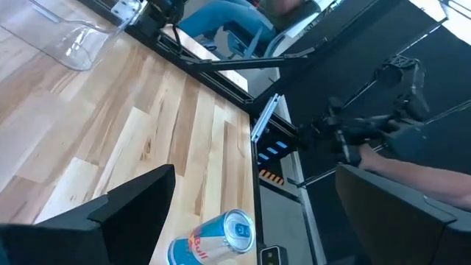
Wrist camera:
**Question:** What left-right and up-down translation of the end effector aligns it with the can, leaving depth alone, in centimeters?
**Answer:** left 2.9 cm, down 15.9 cm

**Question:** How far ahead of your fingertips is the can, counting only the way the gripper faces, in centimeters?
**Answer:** 12.7 cm

